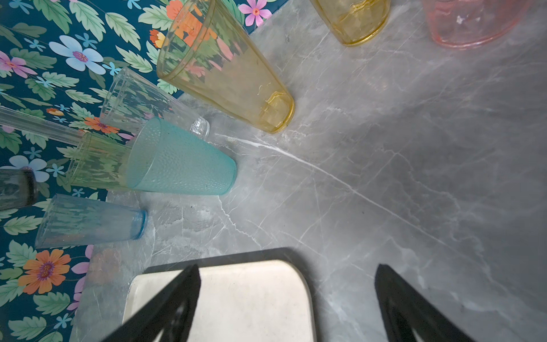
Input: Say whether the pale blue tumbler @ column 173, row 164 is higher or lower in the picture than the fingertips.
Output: In the picture, the pale blue tumbler @ column 173, row 164 appears higher than the fingertips.
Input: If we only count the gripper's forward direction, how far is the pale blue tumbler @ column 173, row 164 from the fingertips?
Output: That'd be 12.6 cm.
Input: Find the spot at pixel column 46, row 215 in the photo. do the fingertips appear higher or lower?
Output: The fingertips are lower in the photo.
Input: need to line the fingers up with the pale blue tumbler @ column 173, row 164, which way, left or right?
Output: Looks like left.
